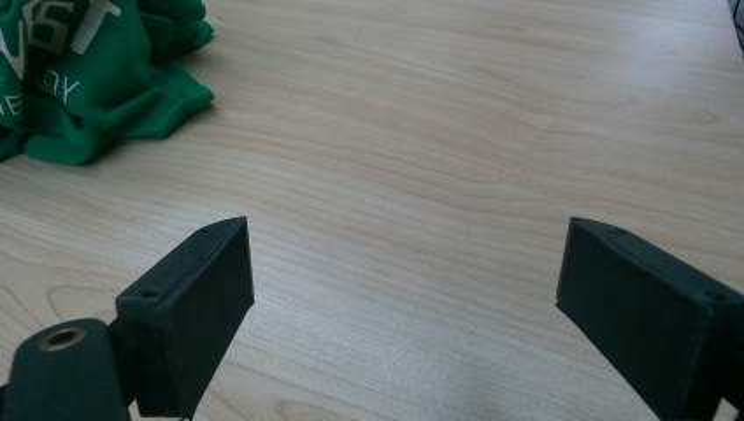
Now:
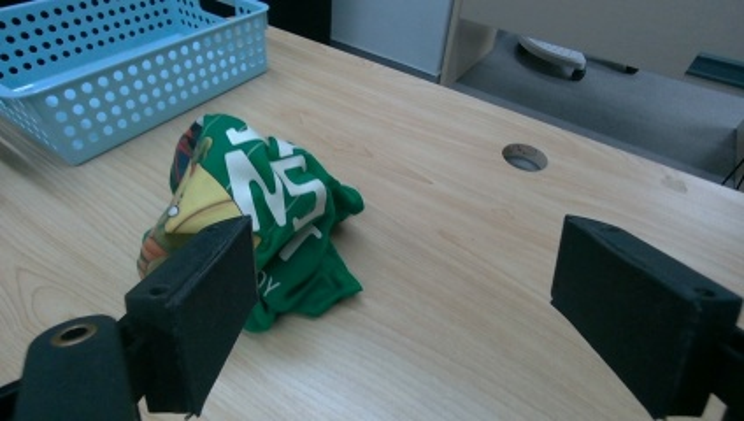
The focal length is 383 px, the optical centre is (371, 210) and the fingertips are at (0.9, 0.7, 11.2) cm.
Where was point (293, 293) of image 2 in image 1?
[115, 105]
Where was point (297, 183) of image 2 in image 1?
out of view
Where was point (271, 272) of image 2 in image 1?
[63, 71]
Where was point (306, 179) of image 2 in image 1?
out of view
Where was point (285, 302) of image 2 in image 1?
[102, 113]
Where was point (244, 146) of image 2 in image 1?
out of view
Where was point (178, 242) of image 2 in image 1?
out of view
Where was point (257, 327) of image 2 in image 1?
[74, 151]
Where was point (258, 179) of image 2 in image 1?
out of view
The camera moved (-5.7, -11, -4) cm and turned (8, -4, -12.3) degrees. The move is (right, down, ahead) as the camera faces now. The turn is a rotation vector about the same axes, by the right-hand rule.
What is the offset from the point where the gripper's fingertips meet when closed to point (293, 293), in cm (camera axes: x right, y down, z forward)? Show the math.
Match in image 1: (115, 105)
Lens distortion: small
Corrected for the turn = (115, 105) rotated by (-8, 4, 12.3) degrees = (180, 118)
Shift in y = 118 − 293 = -175 px
Pixels from centre = 118 − 210 = -92 px
Depth = (focal length × move down − pixels from centre × move ahead) / shift = (383 × (-11) − (-92) × (-4)) / (-175) = (-4213 − 368) / (-175) = -4581 / (-175) = 26.2 cm
Right of the camera = (x − centre x) × depth / focal length = (293 − 371) × 26.2 / 383 = -5.3 cm
Down from the camera = (y − centre y) × depth / focal length = (293 − 210) × 26.2 / 383 = 5.7 cm
From the fingertips = (right, down, depth) − fingertips = (-5.3, 5.7, 26.2) − (0.9, 0.7, 11.2) = (-6.2, 5.0, 15.0) cm
Is that point where the fingertips would close? no
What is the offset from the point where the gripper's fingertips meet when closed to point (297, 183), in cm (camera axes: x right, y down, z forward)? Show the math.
Match in image 1: out of view, so can't triangulate
Depth ≈ 22.0 cm
Right of the camera = (x − centre x) × depth / focal length = (297 − 371) × 22.0 / 383 = -4.3 cm
Down from the camera = (y − centre y) × depth / focal length = (183 − 210) × 22.0 / 383 = -1.6 cm
From the fingertips = (right, down, depth) − fingertips = (-4.3, -1.6, 22.0) − (0.9, 0.7, 11.2) = (-5.2, -2.3, 10.8) cm
Is that point where the fingertips would close? no
